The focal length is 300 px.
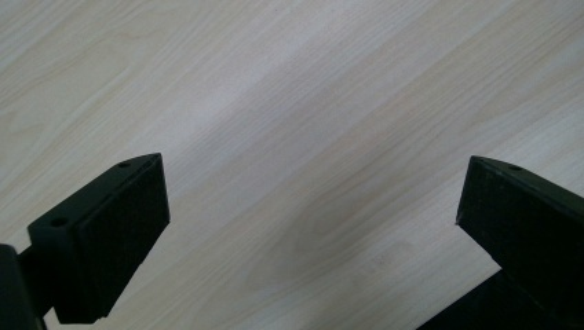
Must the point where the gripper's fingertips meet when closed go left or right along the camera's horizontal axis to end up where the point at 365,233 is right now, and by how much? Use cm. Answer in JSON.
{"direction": "right", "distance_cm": 3.2}

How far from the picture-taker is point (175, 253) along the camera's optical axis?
18.3 centimetres

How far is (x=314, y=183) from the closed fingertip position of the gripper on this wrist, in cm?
6.3

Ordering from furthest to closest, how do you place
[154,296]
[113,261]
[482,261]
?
[154,296] → [482,261] → [113,261]

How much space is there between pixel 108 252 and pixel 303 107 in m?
0.14

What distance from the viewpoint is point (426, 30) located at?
174mm

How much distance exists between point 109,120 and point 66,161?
41 millimetres

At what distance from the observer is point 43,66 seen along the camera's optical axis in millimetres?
208

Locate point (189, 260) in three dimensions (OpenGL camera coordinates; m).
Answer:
(-0.062, -0.059, -0.182)

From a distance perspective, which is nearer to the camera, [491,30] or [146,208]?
[146,208]

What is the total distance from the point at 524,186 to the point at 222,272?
0.16 m

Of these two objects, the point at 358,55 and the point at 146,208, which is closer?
the point at 146,208

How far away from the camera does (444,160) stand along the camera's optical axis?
0.17m

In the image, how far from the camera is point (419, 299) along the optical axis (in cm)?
16.2

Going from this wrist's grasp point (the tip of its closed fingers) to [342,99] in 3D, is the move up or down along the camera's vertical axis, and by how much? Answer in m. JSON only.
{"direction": "up", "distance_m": 0.045}

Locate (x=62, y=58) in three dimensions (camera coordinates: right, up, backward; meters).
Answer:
(-0.159, 0.074, -0.206)

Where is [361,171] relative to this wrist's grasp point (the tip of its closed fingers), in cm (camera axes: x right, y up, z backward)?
(3.0, 0.3, -5.9)

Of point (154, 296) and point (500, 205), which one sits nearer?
point (500, 205)

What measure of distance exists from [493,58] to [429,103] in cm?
4.4

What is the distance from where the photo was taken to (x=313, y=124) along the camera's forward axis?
0.584ft

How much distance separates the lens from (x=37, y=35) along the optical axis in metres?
0.21

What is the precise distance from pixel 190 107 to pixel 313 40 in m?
0.09

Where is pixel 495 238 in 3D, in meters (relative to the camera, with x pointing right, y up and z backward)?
(0.056, -0.020, -0.081)

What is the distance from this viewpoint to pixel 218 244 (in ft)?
0.59

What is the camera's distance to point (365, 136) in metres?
0.17

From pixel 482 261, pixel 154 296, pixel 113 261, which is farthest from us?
pixel 154 296

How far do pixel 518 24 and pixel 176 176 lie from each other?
8.64 inches
